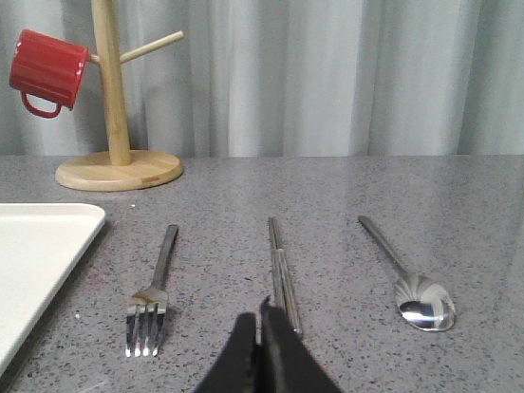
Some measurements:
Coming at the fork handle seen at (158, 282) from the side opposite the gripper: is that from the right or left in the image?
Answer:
left
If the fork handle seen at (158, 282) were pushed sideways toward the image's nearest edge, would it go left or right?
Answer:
left
